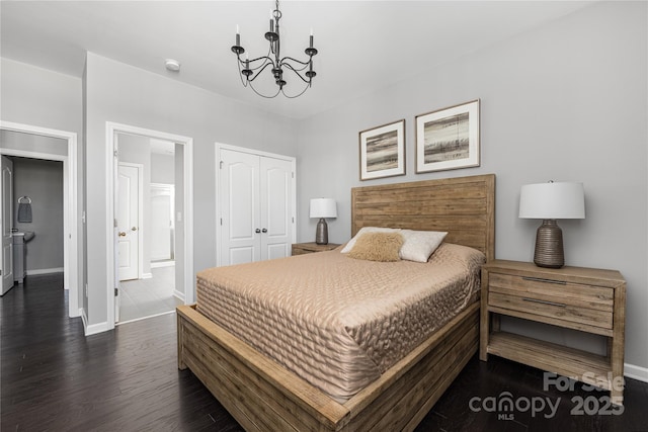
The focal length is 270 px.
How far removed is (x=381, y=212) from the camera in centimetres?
328

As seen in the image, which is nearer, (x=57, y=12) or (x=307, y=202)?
(x=57, y=12)

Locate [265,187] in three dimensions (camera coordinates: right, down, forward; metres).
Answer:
(-0.88, -0.43, 4.09)

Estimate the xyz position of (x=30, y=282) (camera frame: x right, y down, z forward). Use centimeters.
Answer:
(-500, 114, 461)

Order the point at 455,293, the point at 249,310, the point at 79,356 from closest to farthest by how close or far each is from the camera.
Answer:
1. the point at 249,310
2. the point at 455,293
3. the point at 79,356

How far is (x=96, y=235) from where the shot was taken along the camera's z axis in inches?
106

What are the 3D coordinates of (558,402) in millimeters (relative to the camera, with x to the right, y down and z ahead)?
(1443, 1147, 1666)

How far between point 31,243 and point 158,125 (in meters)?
4.80

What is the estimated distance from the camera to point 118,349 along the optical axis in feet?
7.61

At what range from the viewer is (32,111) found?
111 inches

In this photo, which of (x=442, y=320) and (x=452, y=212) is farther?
(x=452, y=212)

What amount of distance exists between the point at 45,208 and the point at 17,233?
985 mm

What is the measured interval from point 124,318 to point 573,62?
4.87 meters

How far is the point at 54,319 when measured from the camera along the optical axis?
298 cm

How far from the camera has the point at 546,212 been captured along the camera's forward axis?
1.89m

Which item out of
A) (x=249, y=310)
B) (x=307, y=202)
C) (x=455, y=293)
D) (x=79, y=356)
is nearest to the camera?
(x=249, y=310)

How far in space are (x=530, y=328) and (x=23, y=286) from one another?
684cm

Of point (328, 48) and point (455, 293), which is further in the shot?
point (328, 48)

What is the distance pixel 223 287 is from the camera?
1725 mm

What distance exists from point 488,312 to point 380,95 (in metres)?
2.65

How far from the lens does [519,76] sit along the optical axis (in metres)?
2.35

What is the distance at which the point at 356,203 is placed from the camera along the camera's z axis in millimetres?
3570

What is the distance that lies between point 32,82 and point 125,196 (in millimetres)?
2223
